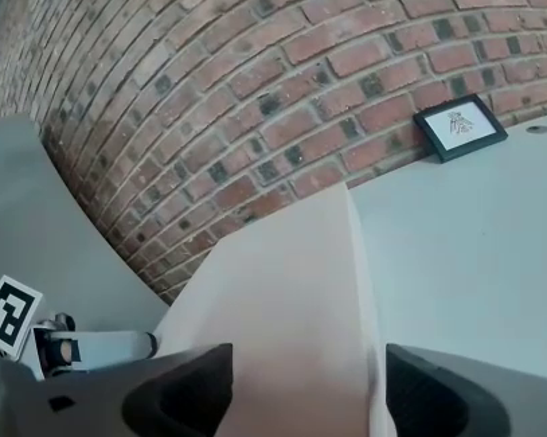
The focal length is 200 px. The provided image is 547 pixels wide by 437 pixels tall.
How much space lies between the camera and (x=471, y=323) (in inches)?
3.79

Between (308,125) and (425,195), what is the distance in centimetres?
25.1

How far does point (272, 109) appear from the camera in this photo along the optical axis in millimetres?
386

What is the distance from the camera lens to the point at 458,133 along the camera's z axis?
0.27m

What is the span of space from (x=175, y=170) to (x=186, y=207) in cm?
9.9

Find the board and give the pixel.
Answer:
(293, 354)

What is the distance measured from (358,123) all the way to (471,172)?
0.22 m

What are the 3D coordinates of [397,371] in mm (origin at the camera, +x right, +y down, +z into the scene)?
(46, 58, 55)

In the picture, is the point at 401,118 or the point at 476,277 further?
the point at 401,118

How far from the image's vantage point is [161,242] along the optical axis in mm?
599

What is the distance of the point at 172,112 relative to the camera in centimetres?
42.2

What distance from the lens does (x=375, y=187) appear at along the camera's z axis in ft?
1.19

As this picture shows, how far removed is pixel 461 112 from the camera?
273mm

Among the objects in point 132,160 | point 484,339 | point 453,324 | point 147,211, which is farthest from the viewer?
point 147,211

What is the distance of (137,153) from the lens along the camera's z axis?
0.48m

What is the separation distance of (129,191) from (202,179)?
249mm

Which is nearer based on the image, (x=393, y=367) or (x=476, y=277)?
(x=393, y=367)

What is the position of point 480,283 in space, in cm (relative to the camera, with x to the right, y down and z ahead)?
(17.5, 4.9, 11.3)
